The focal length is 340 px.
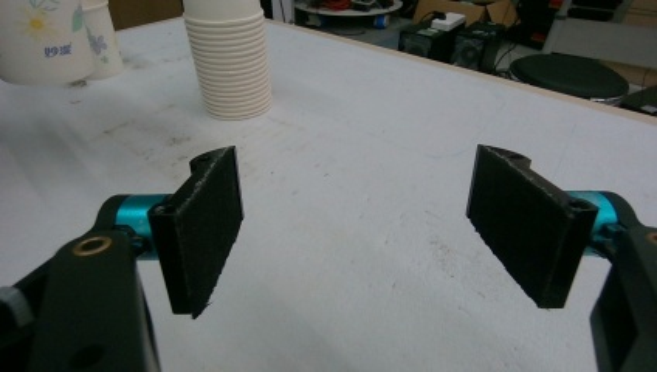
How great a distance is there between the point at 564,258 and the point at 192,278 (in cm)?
8.4

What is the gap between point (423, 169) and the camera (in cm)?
28.1

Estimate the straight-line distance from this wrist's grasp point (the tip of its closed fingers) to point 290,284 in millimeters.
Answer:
104

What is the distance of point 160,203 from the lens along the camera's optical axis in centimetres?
7.8

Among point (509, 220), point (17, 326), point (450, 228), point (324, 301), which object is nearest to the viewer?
point (17, 326)

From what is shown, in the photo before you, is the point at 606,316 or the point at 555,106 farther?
the point at 555,106

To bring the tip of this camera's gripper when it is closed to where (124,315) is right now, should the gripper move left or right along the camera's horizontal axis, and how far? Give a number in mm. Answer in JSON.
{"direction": "left", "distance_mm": 40}

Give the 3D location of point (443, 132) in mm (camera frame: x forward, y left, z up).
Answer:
(325, -112, 51)

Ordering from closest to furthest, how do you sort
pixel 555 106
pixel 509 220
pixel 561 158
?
1. pixel 509 220
2. pixel 561 158
3. pixel 555 106

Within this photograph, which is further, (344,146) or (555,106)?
(555,106)

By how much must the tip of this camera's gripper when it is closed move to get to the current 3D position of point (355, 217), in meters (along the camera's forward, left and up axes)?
(0.126, -0.011, -0.016)

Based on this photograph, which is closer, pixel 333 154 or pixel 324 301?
pixel 324 301

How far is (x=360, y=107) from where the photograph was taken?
364mm

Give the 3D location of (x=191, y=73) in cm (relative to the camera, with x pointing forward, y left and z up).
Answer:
(43.7, 17.8, 14.6)

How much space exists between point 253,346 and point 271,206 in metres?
0.101

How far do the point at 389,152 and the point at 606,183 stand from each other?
17.4 cm

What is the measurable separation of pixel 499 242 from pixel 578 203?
0.026 m

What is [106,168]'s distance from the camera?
0.923 feet

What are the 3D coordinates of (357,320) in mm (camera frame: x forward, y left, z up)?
(181, -16, -72)

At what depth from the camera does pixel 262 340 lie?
0.566ft

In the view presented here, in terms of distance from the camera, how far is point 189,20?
0.964ft

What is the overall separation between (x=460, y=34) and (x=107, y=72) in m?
1.588

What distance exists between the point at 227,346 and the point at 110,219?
11.5 cm

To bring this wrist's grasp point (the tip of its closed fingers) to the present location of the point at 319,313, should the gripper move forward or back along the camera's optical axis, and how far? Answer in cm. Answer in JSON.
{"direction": "forward", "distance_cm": 7.1}

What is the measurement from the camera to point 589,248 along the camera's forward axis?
79 mm

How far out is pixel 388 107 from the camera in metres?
0.364

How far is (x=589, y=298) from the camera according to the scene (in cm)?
19.0
